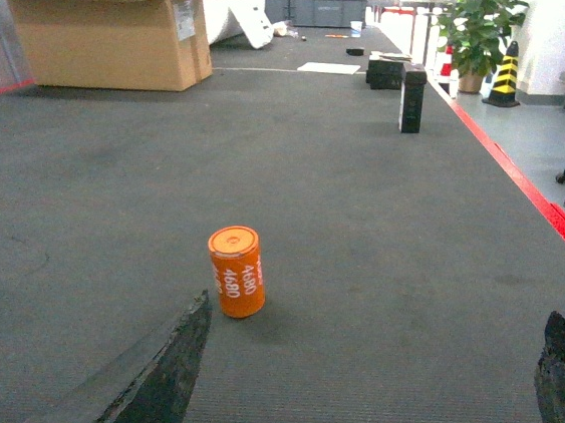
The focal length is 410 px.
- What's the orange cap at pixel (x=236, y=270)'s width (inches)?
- 1.7 inches.
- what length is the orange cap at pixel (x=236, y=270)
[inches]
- 3.6 inches.
